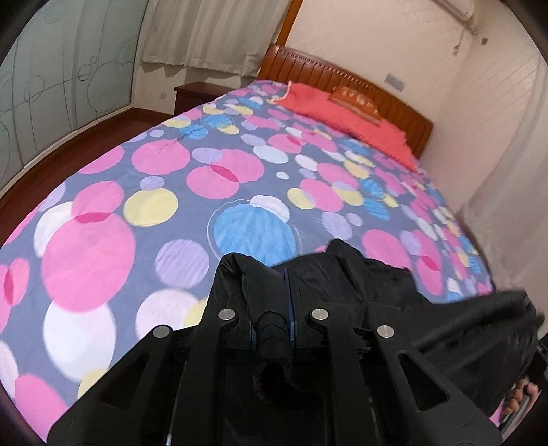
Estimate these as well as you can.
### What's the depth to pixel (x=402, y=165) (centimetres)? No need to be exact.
105 centimeters.

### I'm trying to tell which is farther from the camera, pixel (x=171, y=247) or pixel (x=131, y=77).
The farther one is pixel (x=131, y=77).

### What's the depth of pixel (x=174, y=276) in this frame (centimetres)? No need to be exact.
Around 25 centimeters.

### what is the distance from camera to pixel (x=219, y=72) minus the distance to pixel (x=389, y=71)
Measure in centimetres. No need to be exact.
Looks like 26 centimeters.

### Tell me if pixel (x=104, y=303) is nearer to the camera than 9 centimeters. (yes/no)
No

